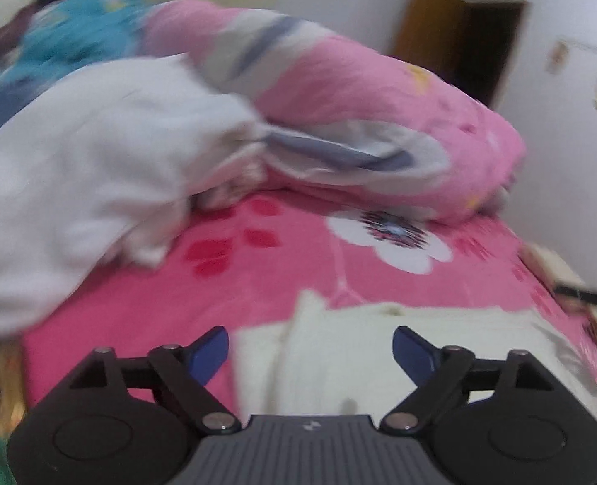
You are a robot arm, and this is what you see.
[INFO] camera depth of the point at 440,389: 7 cm.
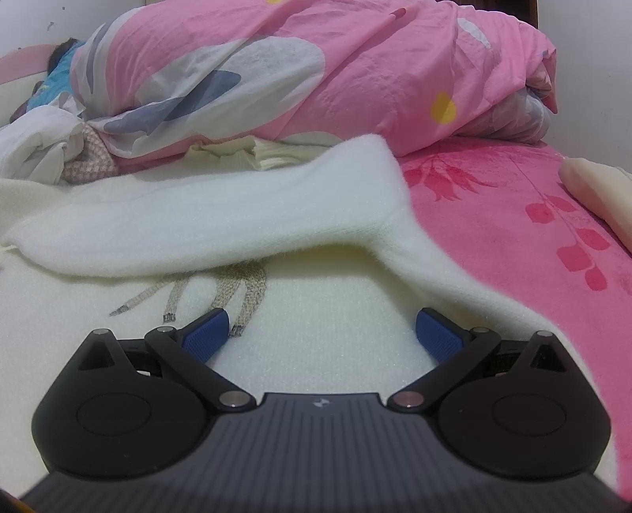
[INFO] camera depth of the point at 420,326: 12 cm.
